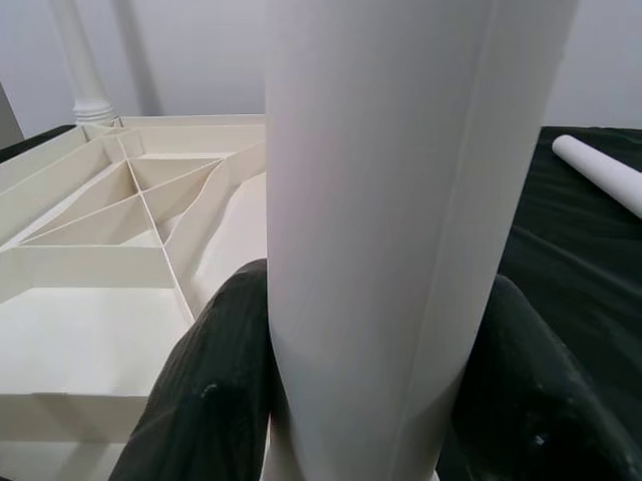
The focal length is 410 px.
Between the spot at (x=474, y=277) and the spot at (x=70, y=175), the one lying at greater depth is the spot at (x=70, y=175).
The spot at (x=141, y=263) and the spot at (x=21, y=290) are 0.074 m apart.
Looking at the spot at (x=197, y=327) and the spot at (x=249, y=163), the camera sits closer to the spot at (x=197, y=327).
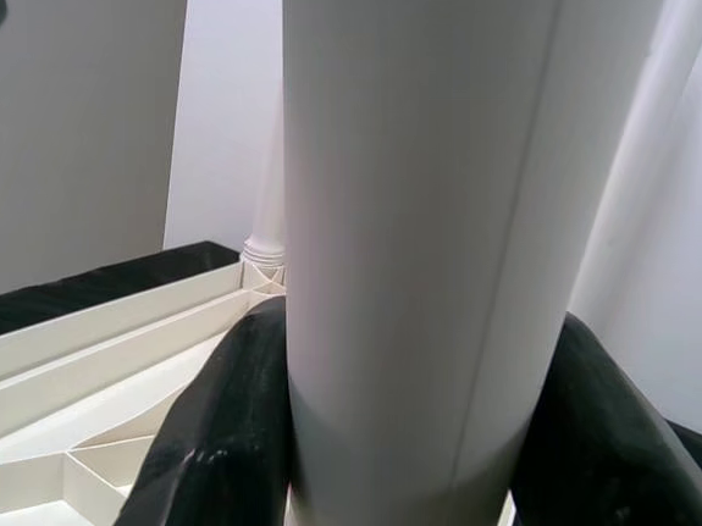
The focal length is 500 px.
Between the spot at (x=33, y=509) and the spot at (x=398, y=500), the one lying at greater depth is the spot at (x=33, y=509).
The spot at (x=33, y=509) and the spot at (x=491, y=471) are 0.280 m apart.
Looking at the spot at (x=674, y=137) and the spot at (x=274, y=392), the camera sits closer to the spot at (x=274, y=392).
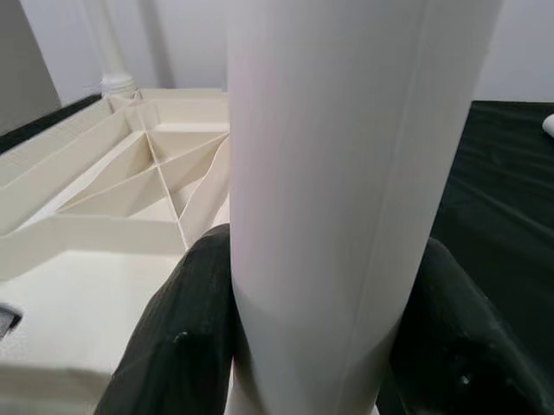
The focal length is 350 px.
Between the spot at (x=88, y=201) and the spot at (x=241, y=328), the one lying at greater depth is the spot at (x=88, y=201).
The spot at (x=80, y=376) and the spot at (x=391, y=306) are 0.170 m apart.
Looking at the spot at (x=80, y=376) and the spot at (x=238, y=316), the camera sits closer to the spot at (x=238, y=316).
